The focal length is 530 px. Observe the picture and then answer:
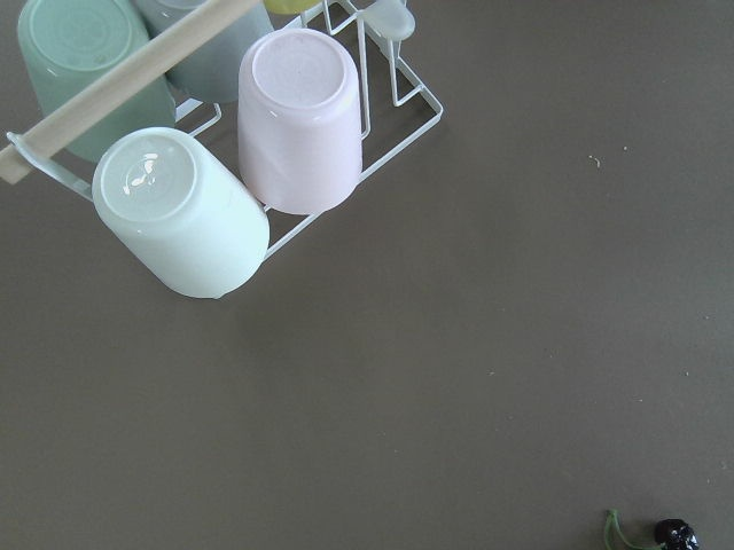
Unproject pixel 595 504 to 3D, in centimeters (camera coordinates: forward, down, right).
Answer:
(39.1, 16.6, 16.7)

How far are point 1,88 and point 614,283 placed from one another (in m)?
0.498

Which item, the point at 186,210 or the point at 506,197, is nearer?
the point at 186,210

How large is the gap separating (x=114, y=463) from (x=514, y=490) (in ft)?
0.954

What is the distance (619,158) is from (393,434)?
0.911 feet

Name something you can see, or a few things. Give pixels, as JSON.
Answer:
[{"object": "cup rack", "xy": [229, 148]}]

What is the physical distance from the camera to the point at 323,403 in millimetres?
393

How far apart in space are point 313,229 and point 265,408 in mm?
138

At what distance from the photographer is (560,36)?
431mm

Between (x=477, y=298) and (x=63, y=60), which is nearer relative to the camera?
(x=63, y=60)

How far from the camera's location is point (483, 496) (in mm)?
389

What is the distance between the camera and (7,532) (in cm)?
37.6

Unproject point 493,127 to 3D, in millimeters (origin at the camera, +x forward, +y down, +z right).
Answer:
(421, -119, 99)

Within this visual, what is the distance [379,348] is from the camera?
1.309ft

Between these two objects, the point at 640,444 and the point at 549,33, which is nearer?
the point at 640,444

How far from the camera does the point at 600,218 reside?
415 mm

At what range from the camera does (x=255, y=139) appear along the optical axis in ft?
0.887

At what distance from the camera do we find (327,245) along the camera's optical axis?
0.406 metres
